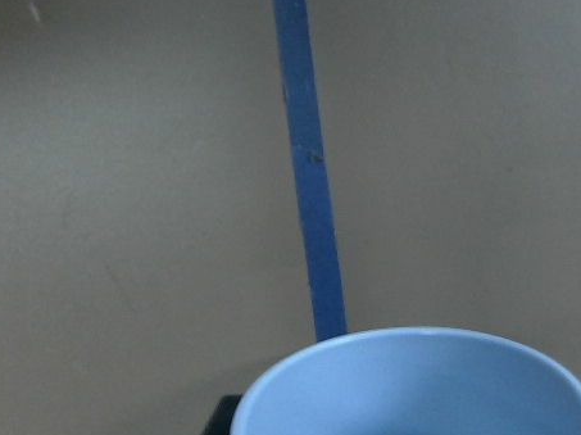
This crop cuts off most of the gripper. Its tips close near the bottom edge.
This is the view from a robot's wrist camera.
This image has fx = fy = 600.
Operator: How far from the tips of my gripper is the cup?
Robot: ~0.1in
